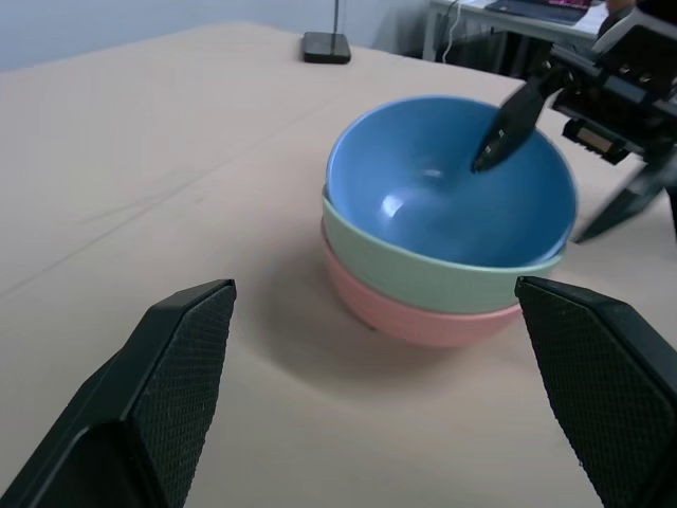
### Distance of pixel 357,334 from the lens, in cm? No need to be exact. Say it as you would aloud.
Twenty-four centimetres

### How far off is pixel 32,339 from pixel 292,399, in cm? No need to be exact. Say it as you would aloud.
Fifteen centimetres

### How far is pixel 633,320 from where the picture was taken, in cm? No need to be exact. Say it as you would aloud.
Seven centimetres

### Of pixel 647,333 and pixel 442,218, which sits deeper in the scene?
Pixel 442,218

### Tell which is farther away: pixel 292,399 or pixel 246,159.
Pixel 246,159

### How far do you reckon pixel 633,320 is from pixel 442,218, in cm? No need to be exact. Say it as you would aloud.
Twenty-one centimetres

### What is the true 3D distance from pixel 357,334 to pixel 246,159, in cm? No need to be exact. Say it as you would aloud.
Twenty-four centimetres

